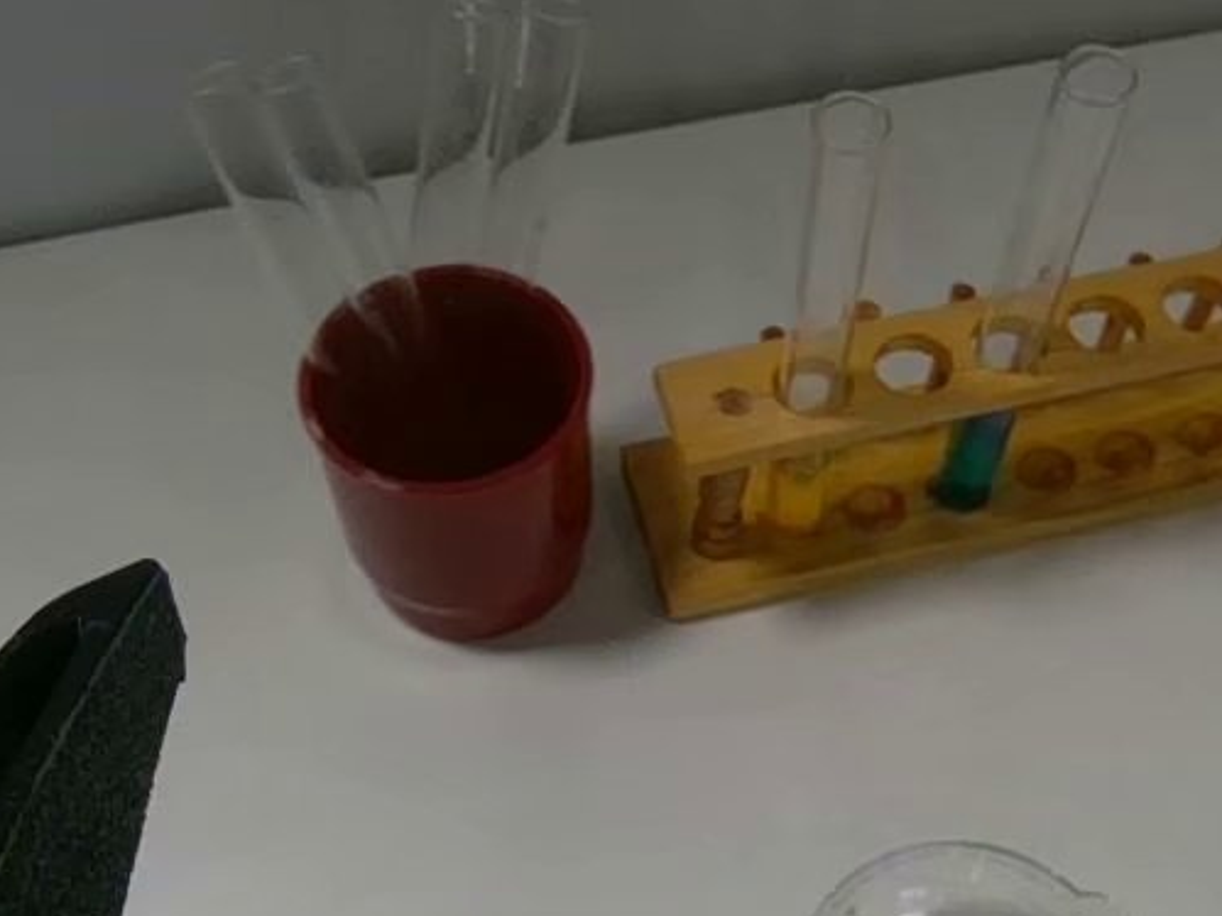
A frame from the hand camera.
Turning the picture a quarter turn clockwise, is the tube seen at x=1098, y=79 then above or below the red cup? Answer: below
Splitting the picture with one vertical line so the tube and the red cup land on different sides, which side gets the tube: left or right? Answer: right
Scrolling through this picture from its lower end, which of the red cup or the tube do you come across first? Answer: the red cup
